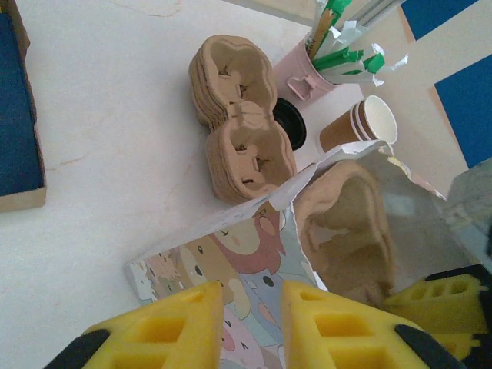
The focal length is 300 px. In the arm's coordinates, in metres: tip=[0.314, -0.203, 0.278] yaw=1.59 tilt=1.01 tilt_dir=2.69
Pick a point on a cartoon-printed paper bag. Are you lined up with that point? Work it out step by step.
Cartoon-printed paper bag: pixel (231, 261)
Spot straight below the gripper: (95, 309)
Offset right in the image ≈ 0.030 m
Offset up in the image ≈ 0.021 m
Image right, in the arm's axes = (cos(yaw), sin(yaw)) = (cos(1.59), sin(1.59)) = (-0.019, 1.000)
Image up, in the arm's axes = (-sin(yaw), cos(yaw)) = (-1.000, -0.019)
Move = offset right * image right + offset up * image up = 0.030 * (-0.019, 1.000) + 0.021 * (-1.000, -0.019) = (-0.022, 0.030) m
Target = tip + move = (0.314, -0.203) + (-0.022, 0.030) = (0.292, -0.173) m
Distance to move = sqrt((-0.022)^2 + 0.030^2) = 0.037 m
Lined up (within 0.02 m)? 0.037 >= 0.02, so no
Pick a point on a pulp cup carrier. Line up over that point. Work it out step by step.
Pulp cup carrier: pixel (346, 223)
Spot straight below the gripper: (95, 309)
Offset right in the image ≈ 0.112 m
Offset up in the image ≈ 0.052 m
Image right, in the arm's axes = (cos(yaw), sin(yaw)) = (cos(1.59), sin(1.59)) = (-0.019, 1.000)
Image up, in the arm's axes = (-sin(yaw), cos(yaw)) = (-1.000, -0.019)
Move = offset right * image right + offset up * image up = 0.112 * (-0.019, 1.000) + 0.052 * (-1.000, -0.019) = (-0.054, 0.111) m
Target = tip + move = (0.314, -0.203) + (-0.054, 0.111) = (0.260, -0.092) m
Distance to move = sqrt((-0.054)^2 + 0.111^2) = 0.123 m
Lined up before the move (within 0.02 m)? 0.123 >= 0.02, so no
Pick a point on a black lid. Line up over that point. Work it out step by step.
Black lid: pixel (290, 123)
Spot straight below the gripper: (95, 309)
Offset right in the image ≈ 0.236 m
Offset up in the image ≈ 0.280 m
Image right, in the arm's axes = (cos(yaw), sin(yaw)) = (cos(1.59), sin(1.59)) = (-0.019, 1.000)
Image up, in the arm's axes = (-sin(yaw), cos(yaw)) = (-1.000, -0.019)
Move = offset right * image right + offset up * image up = 0.236 * (-0.019, 1.000) + 0.280 * (-1.000, -0.019) = (-0.284, 0.231) m
Target = tip + move = (0.314, -0.203) + (-0.284, 0.231) = (0.030, 0.028) m
Distance to move = sqrt((-0.284)^2 + 0.231^2) = 0.366 m
Lined up before the move (within 0.02 m)? 0.366 >= 0.02, so no
